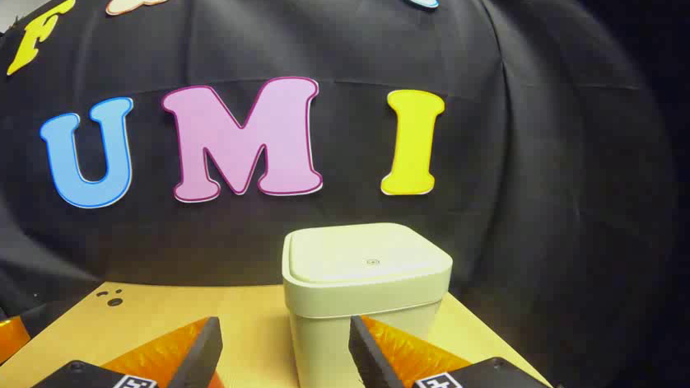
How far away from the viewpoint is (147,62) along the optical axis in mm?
414

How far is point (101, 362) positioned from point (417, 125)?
0.977 meters

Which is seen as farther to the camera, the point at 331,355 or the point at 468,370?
the point at 331,355

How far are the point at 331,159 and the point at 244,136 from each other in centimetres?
20.6

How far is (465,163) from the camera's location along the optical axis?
0.718 metres

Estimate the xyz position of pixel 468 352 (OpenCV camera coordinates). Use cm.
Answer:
(28.0, 34.6, 40.4)

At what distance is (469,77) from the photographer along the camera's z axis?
645 mm

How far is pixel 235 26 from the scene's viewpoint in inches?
18.15

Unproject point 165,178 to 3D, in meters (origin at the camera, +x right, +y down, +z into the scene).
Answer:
(-0.414, -0.049, 0.514)

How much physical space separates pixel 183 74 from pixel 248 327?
2.232ft

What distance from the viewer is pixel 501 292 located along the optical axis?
0.740 m

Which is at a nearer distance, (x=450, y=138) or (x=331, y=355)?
(x=331, y=355)

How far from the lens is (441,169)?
70.0cm

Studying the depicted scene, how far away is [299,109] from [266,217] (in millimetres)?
302

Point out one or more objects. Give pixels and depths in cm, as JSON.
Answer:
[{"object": "bin", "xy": [325, 343], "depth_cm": 25.8}]

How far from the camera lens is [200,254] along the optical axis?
1.985ft

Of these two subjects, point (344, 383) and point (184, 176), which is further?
point (184, 176)

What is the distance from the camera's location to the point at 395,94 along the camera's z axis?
23.76 inches
